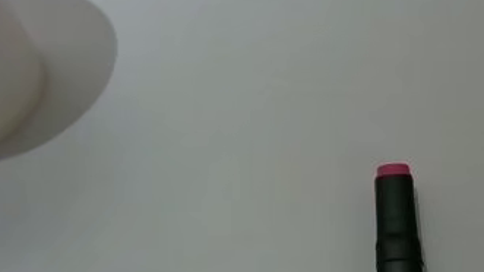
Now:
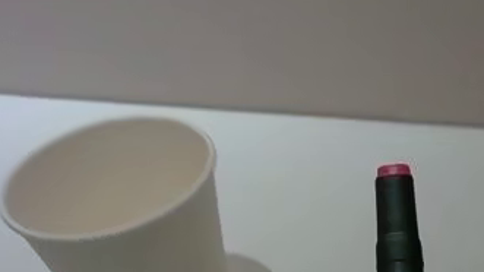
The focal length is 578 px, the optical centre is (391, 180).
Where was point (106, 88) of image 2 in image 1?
out of view
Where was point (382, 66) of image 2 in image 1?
out of view
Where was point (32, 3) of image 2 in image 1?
out of view
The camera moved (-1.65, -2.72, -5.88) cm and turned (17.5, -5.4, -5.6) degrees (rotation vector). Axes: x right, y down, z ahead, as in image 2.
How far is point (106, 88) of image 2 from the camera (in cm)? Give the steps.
In image 1: out of view, so can't triangulate
Depth: about 54.5 cm
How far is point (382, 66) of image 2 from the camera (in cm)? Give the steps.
In image 1: out of view, so can't triangulate
Depth: about 49.9 cm
